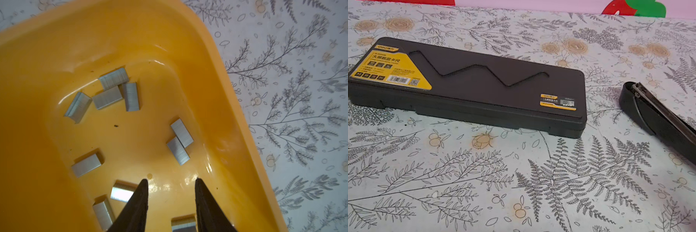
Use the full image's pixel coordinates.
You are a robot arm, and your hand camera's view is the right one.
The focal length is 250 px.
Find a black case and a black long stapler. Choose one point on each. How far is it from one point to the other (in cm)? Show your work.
Black case: at (468, 85), depth: about 26.6 cm
Black long stapler: at (677, 139), depth: about 27.1 cm
Gap across the image: about 23.1 cm
Depth gap = 27.1 - 26.6 = 0.5 cm
Straight-line distance = sqrt(gap across the image^2 + depth gap^2) = sqrt(23.1^2 + 0.5^2) = 23.1 cm
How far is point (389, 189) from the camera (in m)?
0.212
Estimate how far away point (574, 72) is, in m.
0.304
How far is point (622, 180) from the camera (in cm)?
25.0
